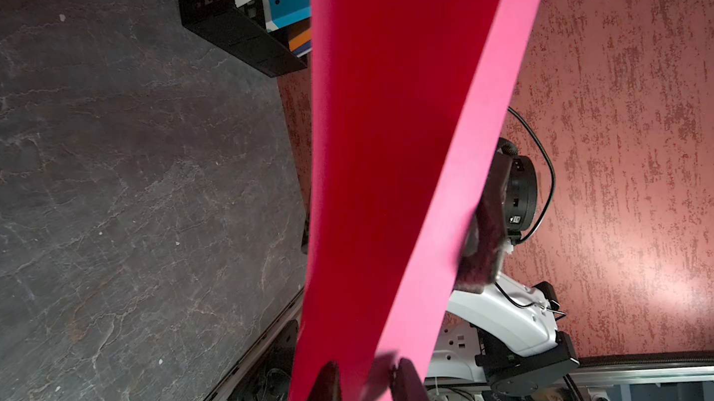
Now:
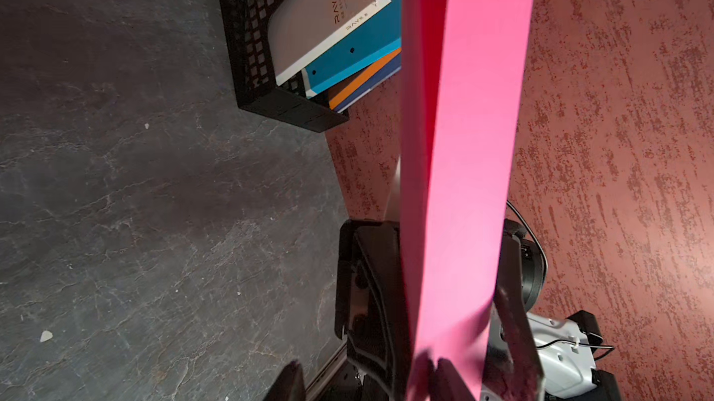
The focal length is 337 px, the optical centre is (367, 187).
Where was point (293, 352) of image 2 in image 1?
[235, 312]
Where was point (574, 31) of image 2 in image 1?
[538, 13]
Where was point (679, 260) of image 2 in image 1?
[596, 235]
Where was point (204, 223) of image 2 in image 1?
[137, 155]
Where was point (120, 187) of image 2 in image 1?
[22, 90]
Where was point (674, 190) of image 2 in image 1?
[601, 173]
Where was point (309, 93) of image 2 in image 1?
[269, 25]
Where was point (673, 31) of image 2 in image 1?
[620, 28]
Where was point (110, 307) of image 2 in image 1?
[7, 246]
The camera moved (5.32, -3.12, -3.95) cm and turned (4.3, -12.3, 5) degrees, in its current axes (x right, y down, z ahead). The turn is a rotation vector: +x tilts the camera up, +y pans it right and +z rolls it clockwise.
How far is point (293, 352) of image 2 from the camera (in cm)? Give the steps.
Match in image 1: (235, 312)
Lens distortion: small, but non-square pixels can throw off triangulation
Depth ≈ 55.7 cm
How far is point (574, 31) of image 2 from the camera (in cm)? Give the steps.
Match in image 1: (538, 13)
Lens distortion: small, but non-square pixels can throw off triangulation
Depth ≈ 66.2 cm
